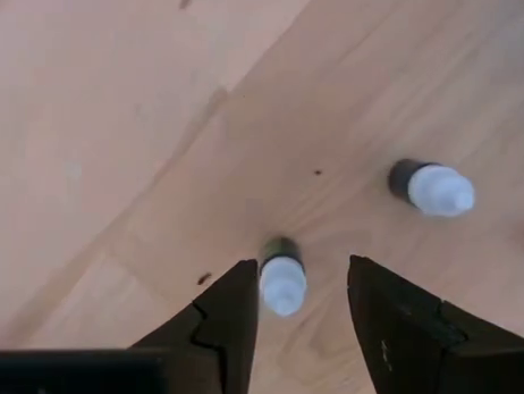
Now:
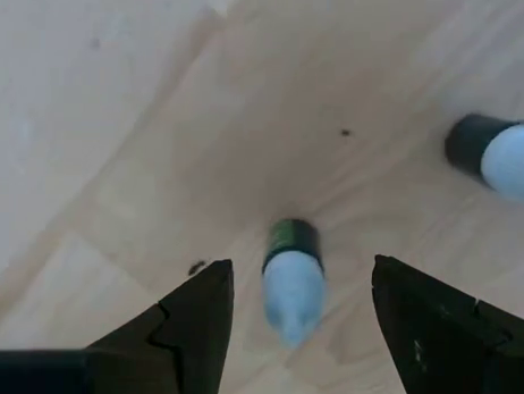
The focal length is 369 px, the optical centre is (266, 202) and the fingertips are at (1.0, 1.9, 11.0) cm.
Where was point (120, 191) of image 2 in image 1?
[145, 220]
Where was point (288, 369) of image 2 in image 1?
[278, 367]
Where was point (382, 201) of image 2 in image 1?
[346, 222]
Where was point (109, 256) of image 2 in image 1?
[133, 272]
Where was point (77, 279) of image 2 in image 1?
[104, 293]
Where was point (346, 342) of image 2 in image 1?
[324, 339]
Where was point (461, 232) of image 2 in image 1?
[404, 243]
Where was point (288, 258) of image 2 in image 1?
[279, 265]
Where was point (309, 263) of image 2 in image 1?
[295, 269]
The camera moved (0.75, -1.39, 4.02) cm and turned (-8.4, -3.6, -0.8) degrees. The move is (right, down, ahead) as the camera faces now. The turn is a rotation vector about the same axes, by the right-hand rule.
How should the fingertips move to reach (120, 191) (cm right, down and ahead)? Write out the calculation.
In image 1: (145, 220)
Lens distortion: small
Corrected for the turn = (145, 220) rotated by (8.4, 3.6, 0.8) degrees = (170, 164)
Shift in x = 170 - 120 = 50 px
Pixels from centre = 170 - 266 = -96 px
Depth = (focal length × move right - pixels from centre × move ahead) / shift = (369 × 0.75 - (-96) × 4.02) / 50 = (276.75 - (-385.92)) / 50 = 662.67 / 50 = 13.3 cm
Right of the camera = (x - centre x) × depth / focal length = (120 - 266) × 13.3 / 369 = -5.3 cm
Down from the camera = (y - centre y) × depth / focal length = (191 - 202) × 13.3 / 369 = -0.4 cm
From the fingertips = (right, down, depth) - fingertips = (-5.3, -0.4, 13.3) - (1.0, 1.9, 11.0) = (-6.3, -2.3, 2.3) cm
Is that point where the fingertips would close? no
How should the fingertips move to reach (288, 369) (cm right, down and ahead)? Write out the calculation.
In image 1: (278, 367)
Lens distortion: small
Corrected for the turn = (278, 367) rotated by (8.4, 3.6, 0.8) degrees = (298, 306)
Shift in y = 306 - 369 = -63 px
Pixels from centre = 306 - 202 = 104 px
Depth = (focal length × move down - pixels from centre × move ahead) / shift = (369 × (-1.39) - 104 × 4.02) / (-63) = (-512.91 - 418.08) / (-63) = -930.99 / (-63) = 14.8 cm
Right of the camera = (x - centre x) × depth / focal length = (288 - 266) × 14.8 / 369 = 0.9 cm
Down from the camera = (y - centre y) × depth / focal length = (369 - 202) × 14.8 / 369 = 6.7 cm
From the fingertips = (right, down, depth) - fingertips = (0.9, 6.7, 14.8) - (1.0, 1.9, 11.0) = (-0.1, 4.8, 3.8) cm
Is that point where the fingertips would close? no
